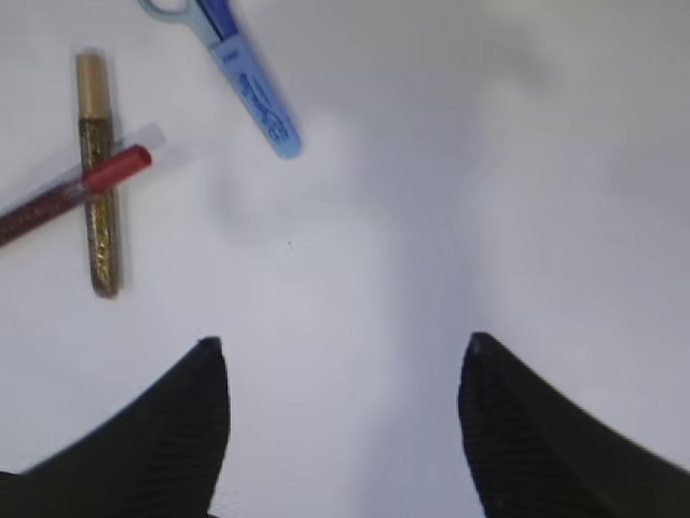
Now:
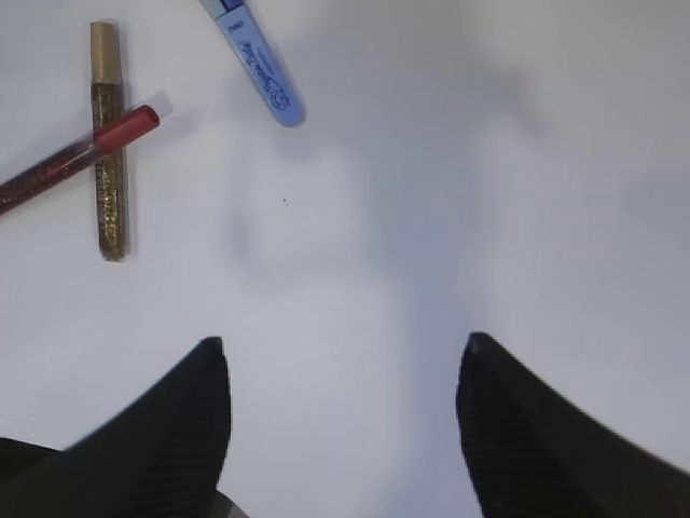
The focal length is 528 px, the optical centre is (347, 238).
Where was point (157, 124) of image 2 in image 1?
[150, 164]
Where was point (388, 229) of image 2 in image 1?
[391, 262]
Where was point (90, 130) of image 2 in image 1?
[77, 164]
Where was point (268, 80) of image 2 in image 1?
[266, 111]
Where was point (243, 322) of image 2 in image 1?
[242, 357]
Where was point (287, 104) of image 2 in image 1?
[285, 136]
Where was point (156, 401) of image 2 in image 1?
on the gripper
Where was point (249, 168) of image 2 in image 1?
[246, 202]
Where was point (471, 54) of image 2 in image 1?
[477, 82]
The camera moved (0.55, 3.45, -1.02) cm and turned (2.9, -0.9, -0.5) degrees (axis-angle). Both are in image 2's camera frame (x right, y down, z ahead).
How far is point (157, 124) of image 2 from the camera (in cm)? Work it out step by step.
In image 1: (150, 164)
Lens distortion: small
Corrected for the turn = (150, 164) rotated by (-2.9, 0.9, 0.5) degrees = (161, 190)
Disparity in y = 190 - 124 = 66 px
Pixels from centre = 190 - 238 = -48 px
Depth = (focal length * move down - pixels from centre * move ahead) / disparity = (528 * 3.45 - (-48) * (-1.02)) / 66 = (1821.6 - 48.96) / 66 = 1772.64 / 66 = 26.9 cm
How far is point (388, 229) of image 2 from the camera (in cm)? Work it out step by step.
In image 1: (391, 262)
Lens distortion: small
Corrected for the turn = (391, 262) rotated by (-2.9, 0.9, 0.5) degrees = (399, 289)
Disparity in y = 289 - 229 = 60 px
Pixels from centre = 289 - 238 = 51 px
Depth = (focal length * move down - pixels from centre * move ahead) / disparity = (528 * 3.45 - 51 * (-1.02)) / 60 = (1821.6 - (-52.02)) / 60 = 1873.62 / 60 = 31.2 cm
